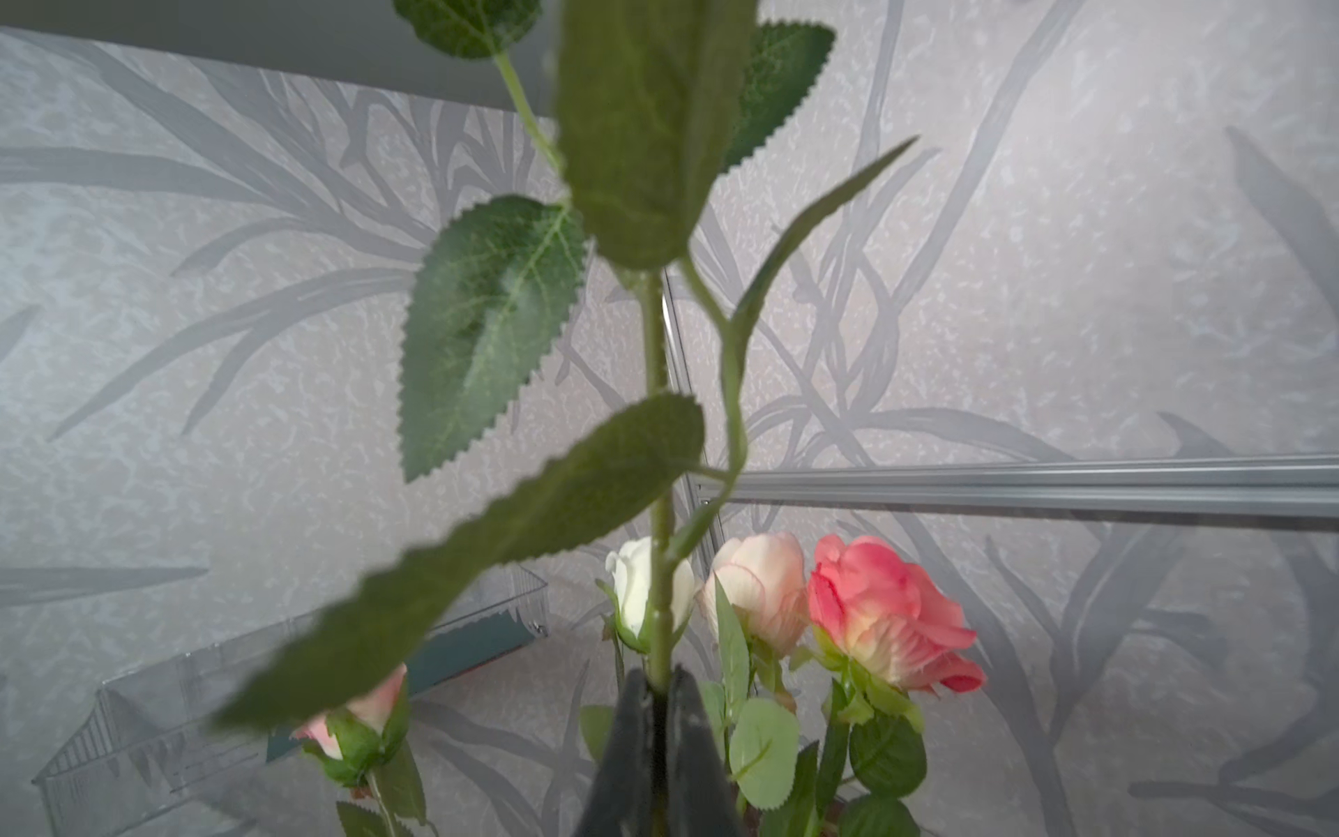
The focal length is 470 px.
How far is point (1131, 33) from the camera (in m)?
0.319
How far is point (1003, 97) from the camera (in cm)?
37.8
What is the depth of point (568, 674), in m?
0.625
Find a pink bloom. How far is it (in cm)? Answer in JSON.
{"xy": [881, 608], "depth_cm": 20.6}
